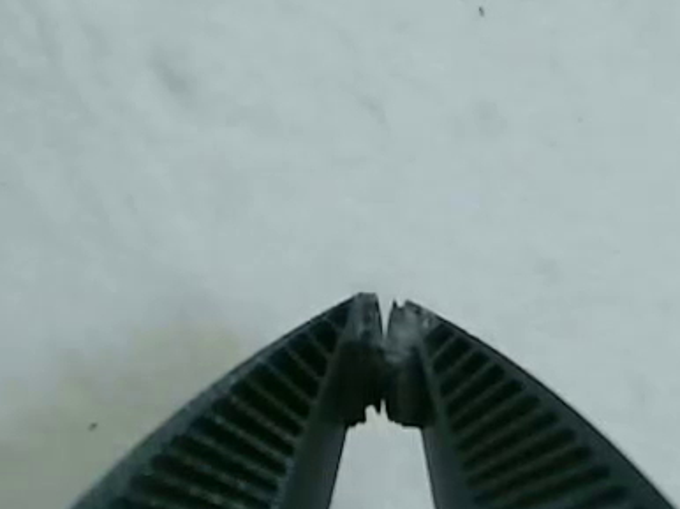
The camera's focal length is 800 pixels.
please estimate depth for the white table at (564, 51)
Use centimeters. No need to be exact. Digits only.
23

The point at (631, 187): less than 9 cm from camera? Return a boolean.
False

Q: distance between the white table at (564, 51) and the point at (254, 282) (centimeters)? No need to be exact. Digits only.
11

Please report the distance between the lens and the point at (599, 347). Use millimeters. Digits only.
220

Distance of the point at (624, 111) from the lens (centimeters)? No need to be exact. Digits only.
23

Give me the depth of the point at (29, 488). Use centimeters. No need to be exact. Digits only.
20

